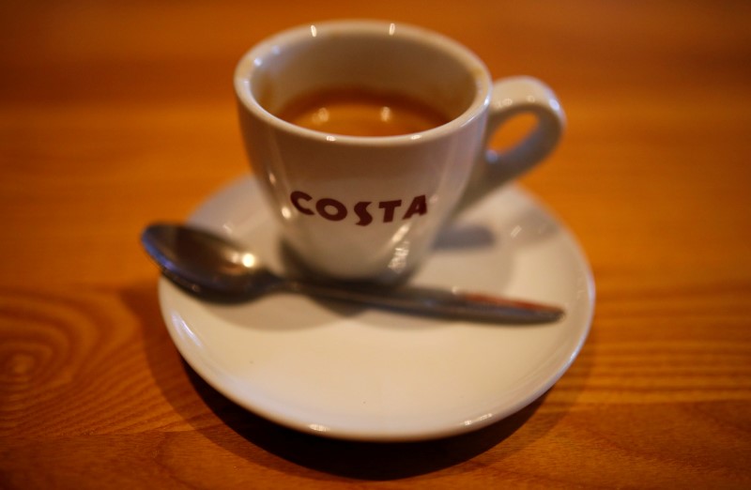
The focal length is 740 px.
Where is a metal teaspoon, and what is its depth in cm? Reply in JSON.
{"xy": [253, 280], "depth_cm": 20.3}
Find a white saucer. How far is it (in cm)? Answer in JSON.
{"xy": [392, 346], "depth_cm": 18.7}
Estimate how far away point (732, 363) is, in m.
0.200
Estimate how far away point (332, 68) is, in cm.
22.6
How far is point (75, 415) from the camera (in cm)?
17.7
